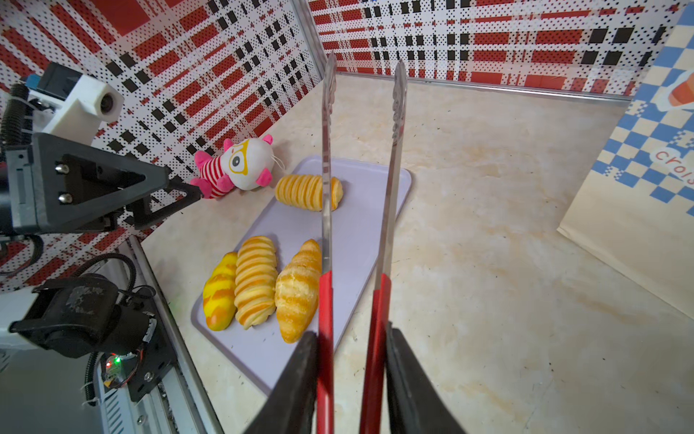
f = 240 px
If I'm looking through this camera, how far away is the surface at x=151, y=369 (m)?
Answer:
Approximately 0.370 meters
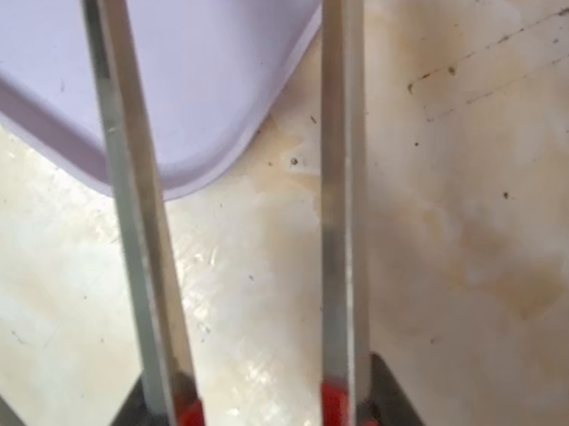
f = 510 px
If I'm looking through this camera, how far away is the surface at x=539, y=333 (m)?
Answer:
Approximately 0.159 meters
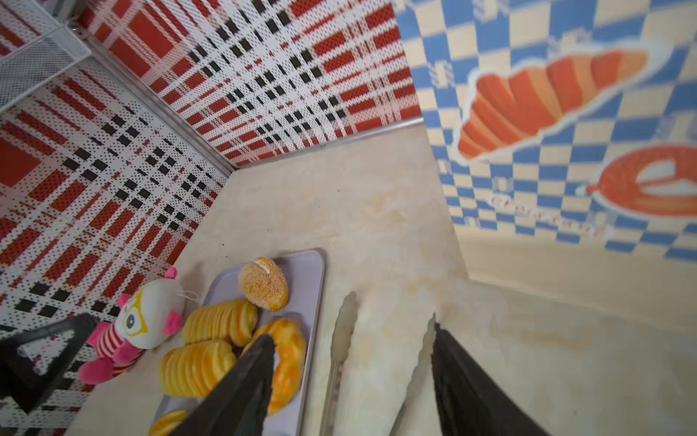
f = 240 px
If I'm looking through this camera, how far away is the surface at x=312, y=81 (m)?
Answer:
Approximately 0.530 meters
